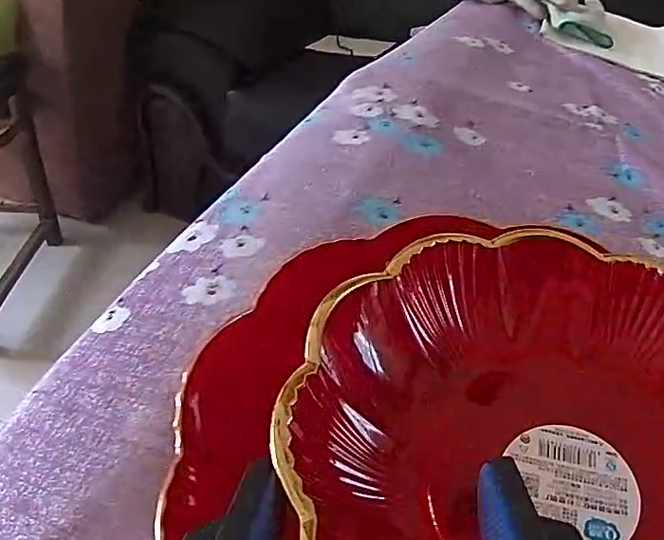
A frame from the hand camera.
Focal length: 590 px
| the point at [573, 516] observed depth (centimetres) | 14 |
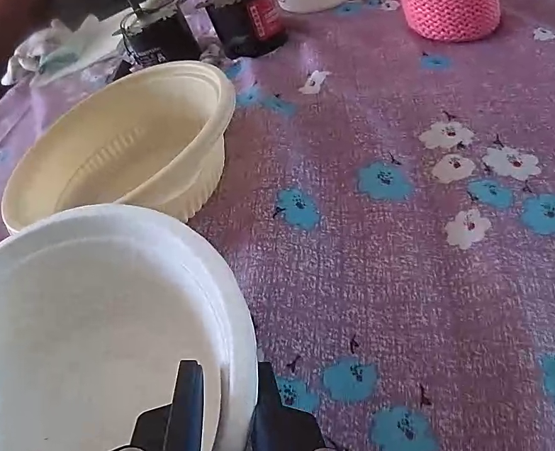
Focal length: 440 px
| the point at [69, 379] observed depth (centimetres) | 16 |
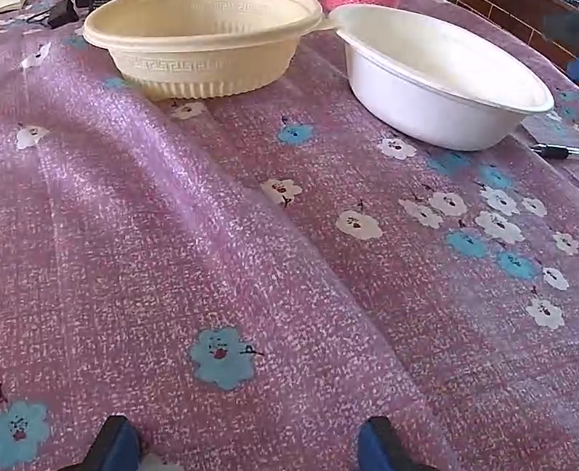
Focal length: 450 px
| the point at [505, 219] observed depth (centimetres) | 23 |
